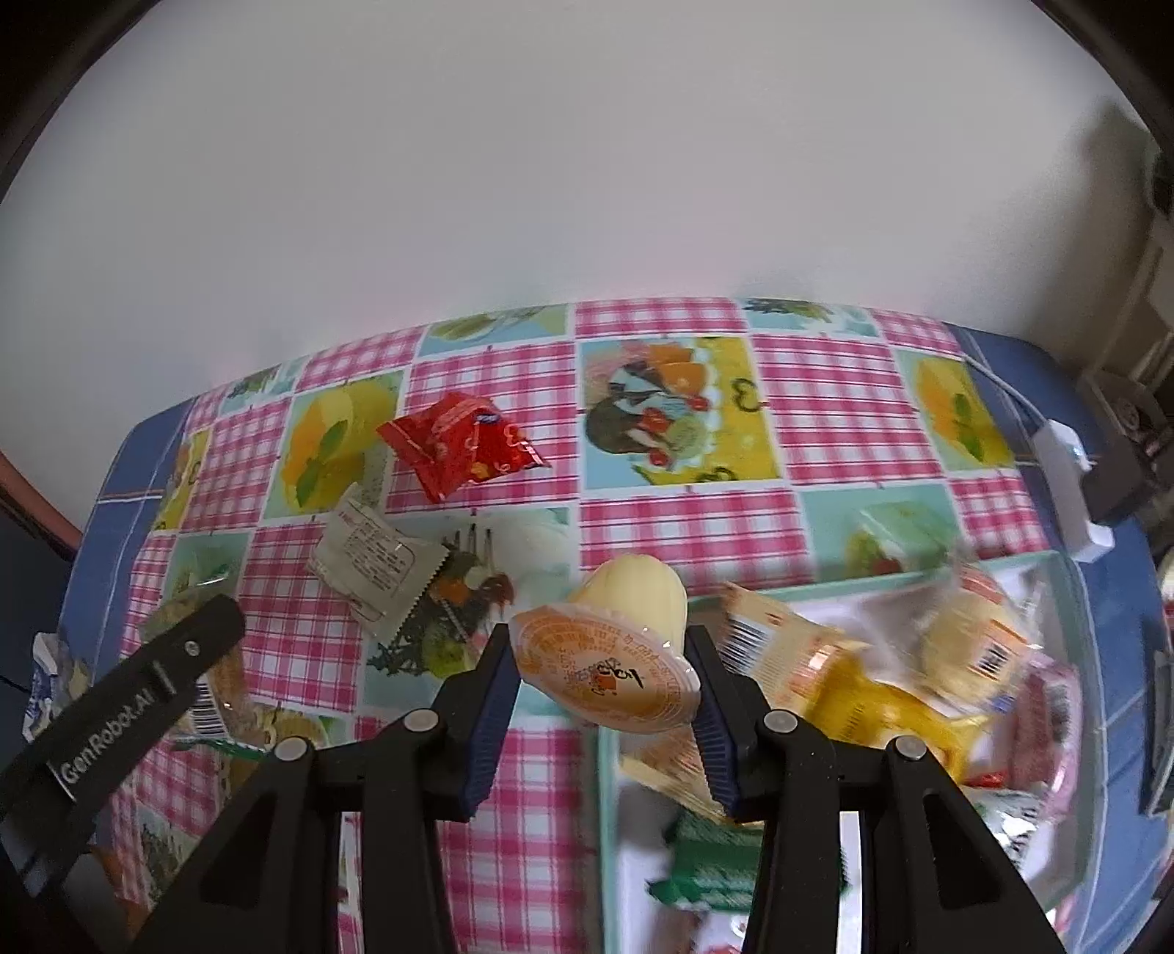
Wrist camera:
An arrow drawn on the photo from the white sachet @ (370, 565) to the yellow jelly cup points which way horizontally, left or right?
Right
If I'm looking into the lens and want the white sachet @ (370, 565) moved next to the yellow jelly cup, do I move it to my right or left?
Left
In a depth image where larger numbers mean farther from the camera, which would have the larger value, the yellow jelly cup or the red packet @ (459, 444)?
The red packet
